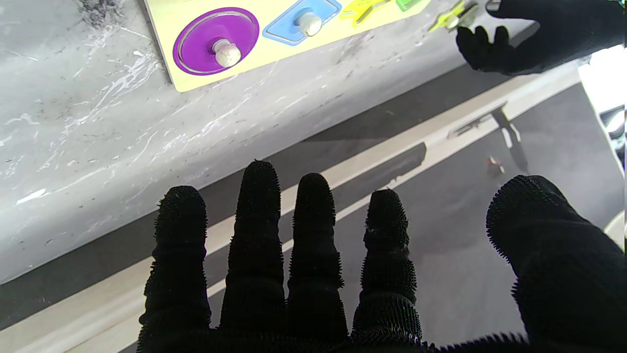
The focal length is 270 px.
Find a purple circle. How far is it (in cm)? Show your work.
Position in the image: (229, 23)
Endpoints: (174, 62), (257, 20)
Apparent size = √((257 − 174)² + (62 − 20)²) = 93 px
Physical size ≈ 4.9 cm
Depth = focal length × physical size ÷ apparent size = 270 × 4.9 ÷ 93 = 14.2 cm
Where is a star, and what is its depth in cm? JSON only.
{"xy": [360, 15], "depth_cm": 19.5}
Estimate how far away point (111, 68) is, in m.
0.13
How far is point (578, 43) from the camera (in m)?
0.28
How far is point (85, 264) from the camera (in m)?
0.39
